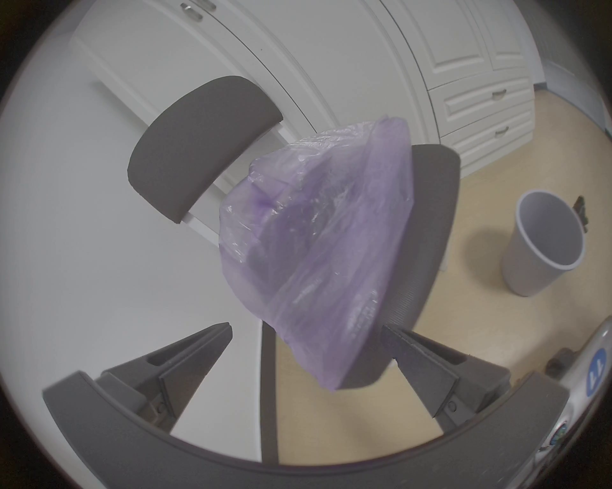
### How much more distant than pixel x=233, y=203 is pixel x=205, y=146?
5.5 centimeters

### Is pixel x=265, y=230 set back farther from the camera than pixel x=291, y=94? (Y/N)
N

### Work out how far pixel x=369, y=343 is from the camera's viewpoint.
13.5 centimeters

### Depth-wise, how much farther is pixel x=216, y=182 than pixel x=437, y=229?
39.3 centimeters

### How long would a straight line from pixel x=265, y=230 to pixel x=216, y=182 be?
46.0 centimeters

